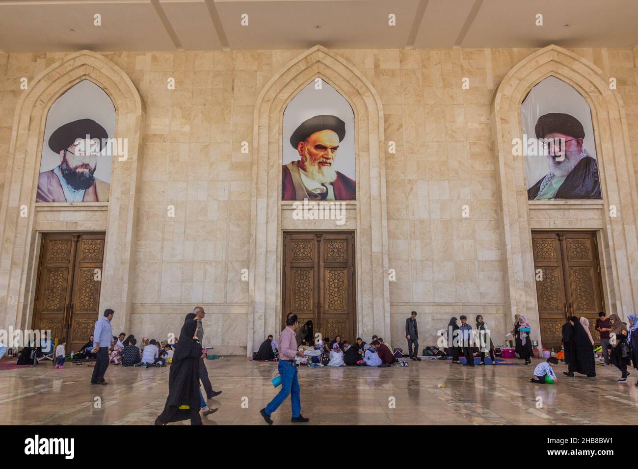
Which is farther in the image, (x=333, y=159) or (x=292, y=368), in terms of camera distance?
(x=333, y=159)

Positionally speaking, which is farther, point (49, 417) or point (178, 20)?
point (178, 20)

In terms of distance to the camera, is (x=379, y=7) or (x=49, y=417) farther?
(x=379, y=7)

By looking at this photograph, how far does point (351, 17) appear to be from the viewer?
12.4 meters

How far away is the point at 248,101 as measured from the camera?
13680 millimetres

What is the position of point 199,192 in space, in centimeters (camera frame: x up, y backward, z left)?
(132, -1323, 374)

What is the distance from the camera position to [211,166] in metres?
13.4

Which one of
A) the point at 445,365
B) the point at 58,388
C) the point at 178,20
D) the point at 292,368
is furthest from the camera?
the point at 178,20

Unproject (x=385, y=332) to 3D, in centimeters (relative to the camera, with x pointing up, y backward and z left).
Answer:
(-276, -1191, -185)

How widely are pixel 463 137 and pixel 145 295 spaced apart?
10911 millimetres

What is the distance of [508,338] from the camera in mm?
12000

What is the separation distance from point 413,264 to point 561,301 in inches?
176

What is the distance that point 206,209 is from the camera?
1312 centimetres

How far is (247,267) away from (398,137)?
6227 millimetres

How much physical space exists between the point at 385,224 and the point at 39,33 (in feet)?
39.3

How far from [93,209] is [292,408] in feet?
35.3

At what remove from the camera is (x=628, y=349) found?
792 centimetres

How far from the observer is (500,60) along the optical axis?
13.8 metres

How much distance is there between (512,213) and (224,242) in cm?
870

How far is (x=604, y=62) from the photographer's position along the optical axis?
13711 mm

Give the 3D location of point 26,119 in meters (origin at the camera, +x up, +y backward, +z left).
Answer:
(3.63, -13.39, 9.23)

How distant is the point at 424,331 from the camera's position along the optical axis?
1234 cm

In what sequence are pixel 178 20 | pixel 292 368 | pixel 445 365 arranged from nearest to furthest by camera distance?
pixel 292 368 → pixel 445 365 → pixel 178 20
